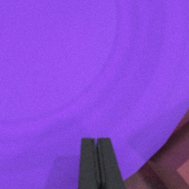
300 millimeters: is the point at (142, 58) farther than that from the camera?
No.
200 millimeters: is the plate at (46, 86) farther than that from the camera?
No.
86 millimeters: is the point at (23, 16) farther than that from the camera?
Yes.
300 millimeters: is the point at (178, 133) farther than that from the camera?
No.
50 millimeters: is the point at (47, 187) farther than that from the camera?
Yes.
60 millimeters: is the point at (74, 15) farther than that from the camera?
Yes.
